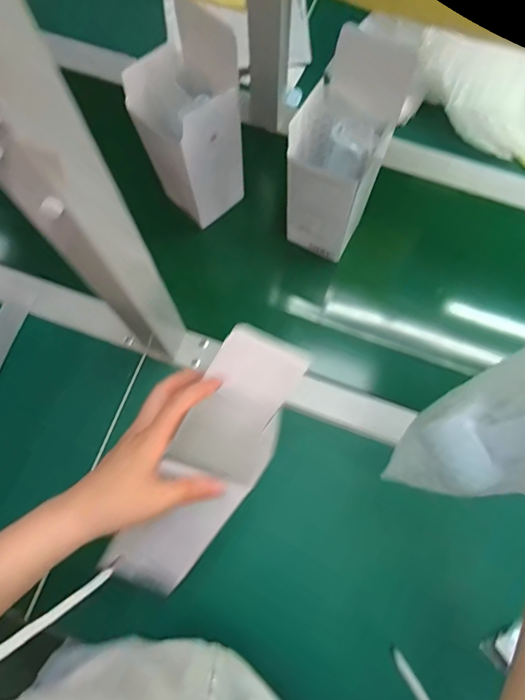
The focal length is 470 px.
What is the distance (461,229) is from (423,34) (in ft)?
1.50

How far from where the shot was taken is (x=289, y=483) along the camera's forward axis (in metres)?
0.51

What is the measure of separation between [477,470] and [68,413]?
1.439 feet

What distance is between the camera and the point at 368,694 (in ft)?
1.34

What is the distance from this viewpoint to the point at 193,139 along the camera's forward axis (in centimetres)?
45.4

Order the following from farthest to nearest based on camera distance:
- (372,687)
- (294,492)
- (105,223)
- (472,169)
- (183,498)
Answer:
(472,169) > (294,492) > (372,687) > (183,498) > (105,223)

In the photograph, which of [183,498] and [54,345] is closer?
[183,498]

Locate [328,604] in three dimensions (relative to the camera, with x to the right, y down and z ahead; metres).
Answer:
(0.064, 0.244, 0.454)

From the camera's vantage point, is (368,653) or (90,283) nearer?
(90,283)

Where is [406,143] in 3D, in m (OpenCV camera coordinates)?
(0.194, -0.277, 0.634)

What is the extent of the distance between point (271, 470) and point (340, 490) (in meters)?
0.08

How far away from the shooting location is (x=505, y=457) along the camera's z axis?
0.32m

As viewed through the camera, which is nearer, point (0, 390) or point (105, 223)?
point (105, 223)

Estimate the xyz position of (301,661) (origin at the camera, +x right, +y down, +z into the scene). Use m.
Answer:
(0.036, 0.287, 0.435)

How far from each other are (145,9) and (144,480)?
715 millimetres

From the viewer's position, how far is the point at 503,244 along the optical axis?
90.9 cm

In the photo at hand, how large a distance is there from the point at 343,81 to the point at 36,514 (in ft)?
1.44

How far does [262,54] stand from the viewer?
52.1cm

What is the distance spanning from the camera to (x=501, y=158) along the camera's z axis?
601 mm

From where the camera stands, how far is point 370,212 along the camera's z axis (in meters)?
1.03

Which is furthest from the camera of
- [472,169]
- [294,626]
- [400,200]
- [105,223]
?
[400,200]

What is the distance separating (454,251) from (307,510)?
0.70 meters

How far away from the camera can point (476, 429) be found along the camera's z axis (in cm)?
32.4
